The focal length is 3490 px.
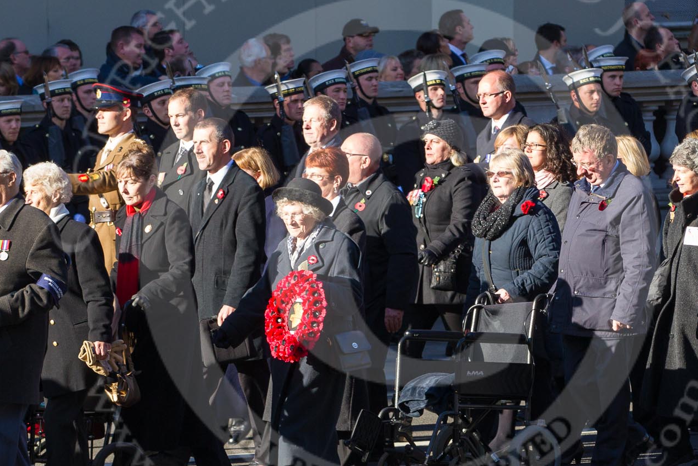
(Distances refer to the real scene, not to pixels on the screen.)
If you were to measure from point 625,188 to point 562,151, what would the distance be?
1.86 meters

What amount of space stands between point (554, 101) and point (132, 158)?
12.4 m

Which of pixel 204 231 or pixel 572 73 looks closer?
pixel 204 231

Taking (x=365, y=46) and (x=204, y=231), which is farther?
(x=365, y=46)

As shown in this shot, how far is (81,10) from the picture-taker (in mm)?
39465

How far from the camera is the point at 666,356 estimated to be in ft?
61.3

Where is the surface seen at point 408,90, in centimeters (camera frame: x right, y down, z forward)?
(50, -120, 2938)

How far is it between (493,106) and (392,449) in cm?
532

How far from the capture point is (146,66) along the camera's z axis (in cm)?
3052

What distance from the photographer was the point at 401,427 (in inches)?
681

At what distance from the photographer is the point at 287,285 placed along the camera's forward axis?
16.8 meters

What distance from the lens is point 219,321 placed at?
1890 cm

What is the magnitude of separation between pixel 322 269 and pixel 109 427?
133 centimetres

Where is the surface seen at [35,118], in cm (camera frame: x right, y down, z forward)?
(-254, -93, 2826)

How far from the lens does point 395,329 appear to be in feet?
65.1

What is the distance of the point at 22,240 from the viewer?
15499 mm

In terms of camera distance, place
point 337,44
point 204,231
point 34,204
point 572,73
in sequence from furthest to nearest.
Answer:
1. point 337,44
2. point 572,73
3. point 204,231
4. point 34,204

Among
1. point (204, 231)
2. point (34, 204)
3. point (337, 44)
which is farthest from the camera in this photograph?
point (337, 44)

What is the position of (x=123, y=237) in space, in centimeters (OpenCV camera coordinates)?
(-117, 2, 1821)

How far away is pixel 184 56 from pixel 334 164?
12.4 meters

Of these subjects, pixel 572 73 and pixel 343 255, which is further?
pixel 572 73

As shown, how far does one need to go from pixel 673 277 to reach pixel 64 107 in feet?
28.8

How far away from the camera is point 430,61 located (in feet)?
95.2
